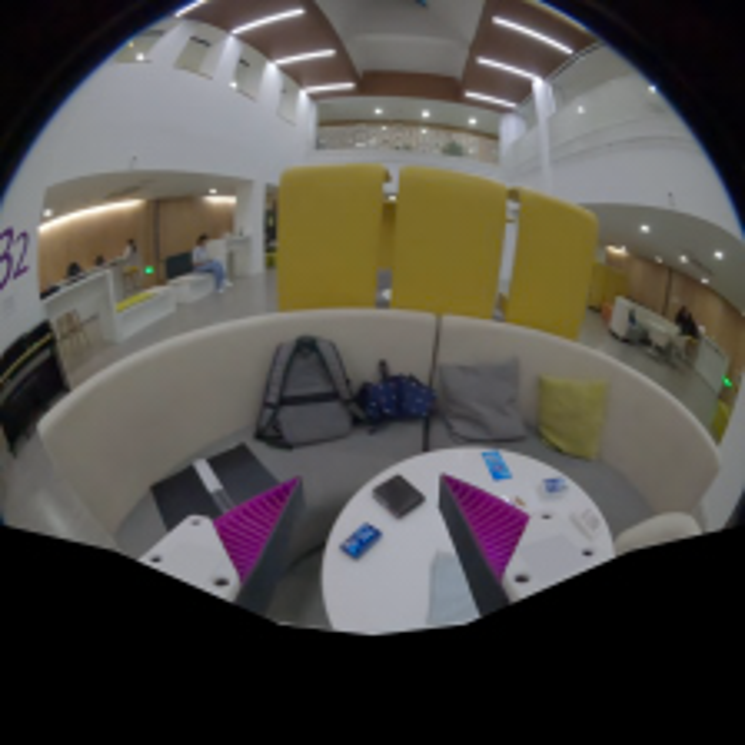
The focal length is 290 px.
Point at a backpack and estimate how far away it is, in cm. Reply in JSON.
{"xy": [307, 400], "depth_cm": 125.3}
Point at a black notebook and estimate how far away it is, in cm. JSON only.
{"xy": [397, 493], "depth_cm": 71.7}
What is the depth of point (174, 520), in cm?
73.4
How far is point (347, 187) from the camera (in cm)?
122.8
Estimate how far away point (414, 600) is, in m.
0.468
